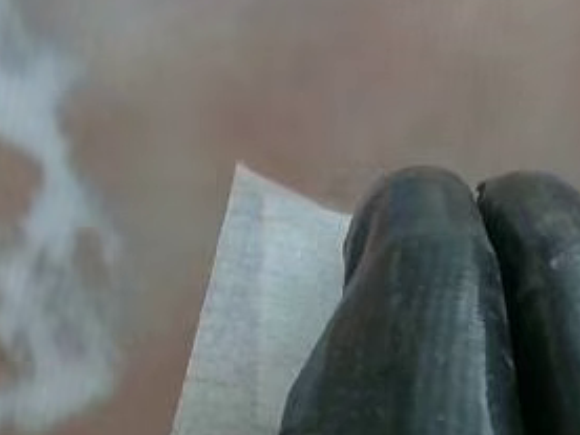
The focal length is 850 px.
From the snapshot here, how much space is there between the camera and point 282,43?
0.416ft

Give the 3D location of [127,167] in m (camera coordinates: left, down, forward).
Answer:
(0.024, -0.008, 0.127)

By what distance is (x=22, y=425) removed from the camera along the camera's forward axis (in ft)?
0.424

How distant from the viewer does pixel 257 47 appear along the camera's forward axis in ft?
0.415

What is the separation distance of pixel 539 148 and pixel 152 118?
60mm

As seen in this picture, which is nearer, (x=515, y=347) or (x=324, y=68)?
(x=515, y=347)

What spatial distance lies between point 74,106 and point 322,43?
0.037 m

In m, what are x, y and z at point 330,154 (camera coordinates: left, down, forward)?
(-0.006, -0.010, 0.129)

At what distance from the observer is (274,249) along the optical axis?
5.09 inches

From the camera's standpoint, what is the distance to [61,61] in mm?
125

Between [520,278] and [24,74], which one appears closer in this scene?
[520,278]

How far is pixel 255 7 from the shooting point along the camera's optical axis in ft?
0.413

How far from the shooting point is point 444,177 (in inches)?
4.03

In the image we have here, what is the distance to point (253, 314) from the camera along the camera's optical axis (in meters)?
0.130

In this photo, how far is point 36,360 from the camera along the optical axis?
128 millimetres

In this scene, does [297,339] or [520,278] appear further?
[297,339]

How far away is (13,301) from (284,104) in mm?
49

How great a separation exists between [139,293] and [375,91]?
4.7cm

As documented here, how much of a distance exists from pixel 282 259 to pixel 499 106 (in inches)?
1.64

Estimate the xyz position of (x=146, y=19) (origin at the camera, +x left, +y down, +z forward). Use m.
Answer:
(0.021, -0.029, 0.125)

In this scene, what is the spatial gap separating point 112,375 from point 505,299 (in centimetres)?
7.4
